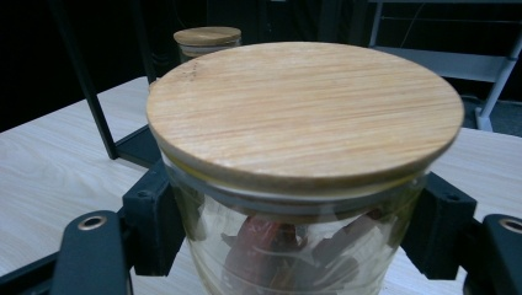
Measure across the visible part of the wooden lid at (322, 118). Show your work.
Real span: about 6.4 cm
Opposite edges: (148, 118), (462, 118)
Span in pixels = 462 - 148 = 314 px
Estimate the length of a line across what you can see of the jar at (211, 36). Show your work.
Real span: about 6.2 cm
Opposite edges: (178, 47), (237, 29)
Span in pixels = sqrt((237 - 178)^2 + (47 - 29)^2) = 62 px
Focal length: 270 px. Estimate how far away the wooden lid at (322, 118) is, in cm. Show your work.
Distance = focal length * real span / span in pixels = 270 * 6.4 / 314 = 5.5 cm
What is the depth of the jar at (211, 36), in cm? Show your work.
Distance = focal length * real span / span in pixels = 270 * 6.2 / 62 = 27.0 cm
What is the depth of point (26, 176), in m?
0.36
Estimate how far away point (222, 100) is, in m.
0.06
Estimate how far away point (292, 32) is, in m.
2.20
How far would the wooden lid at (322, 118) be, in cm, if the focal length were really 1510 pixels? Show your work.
Distance = focal length * real span / span in pixels = 1510 * 6.4 / 314 = 30.8 cm
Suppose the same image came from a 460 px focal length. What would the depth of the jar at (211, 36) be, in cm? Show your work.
Distance = focal length * real span / span in pixels = 460 * 6.2 / 62 = 46.0 cm
